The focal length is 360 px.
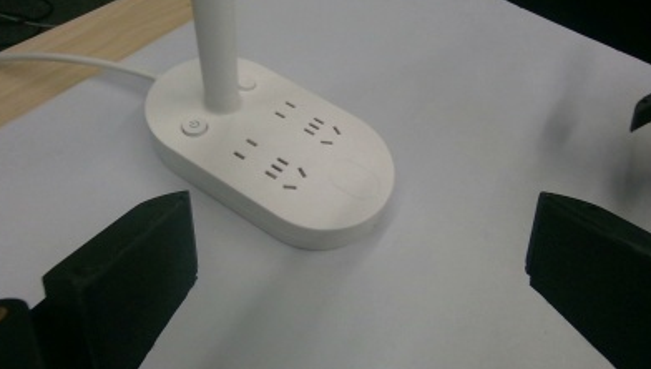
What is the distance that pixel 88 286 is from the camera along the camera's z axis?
0.191 ft

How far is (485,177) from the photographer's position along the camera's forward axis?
290 millimetres

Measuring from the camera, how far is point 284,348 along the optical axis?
7.87 inches

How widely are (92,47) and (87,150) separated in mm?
141

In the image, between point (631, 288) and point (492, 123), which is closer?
point (631, 288)

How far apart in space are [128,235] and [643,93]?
51.3cm

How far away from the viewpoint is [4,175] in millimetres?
227

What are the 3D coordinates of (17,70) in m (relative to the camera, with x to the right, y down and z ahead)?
(-0.256, -0.095, 0.298)

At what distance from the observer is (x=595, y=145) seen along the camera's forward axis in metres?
0.332

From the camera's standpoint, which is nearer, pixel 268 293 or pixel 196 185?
pixel 268 293

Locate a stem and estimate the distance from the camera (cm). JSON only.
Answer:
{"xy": [216, 50], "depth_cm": 20.2}

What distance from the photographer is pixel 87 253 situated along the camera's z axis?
0.065 m

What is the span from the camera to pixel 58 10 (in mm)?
1357

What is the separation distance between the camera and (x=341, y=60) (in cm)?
33.9

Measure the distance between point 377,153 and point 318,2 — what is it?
0.228 m

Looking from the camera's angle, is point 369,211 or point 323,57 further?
point 323,57

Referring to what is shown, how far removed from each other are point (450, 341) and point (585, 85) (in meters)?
0.328

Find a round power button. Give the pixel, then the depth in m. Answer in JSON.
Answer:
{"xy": [191, 127], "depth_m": 0.229}

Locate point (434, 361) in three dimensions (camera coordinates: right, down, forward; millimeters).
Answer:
(63, 103, 209)
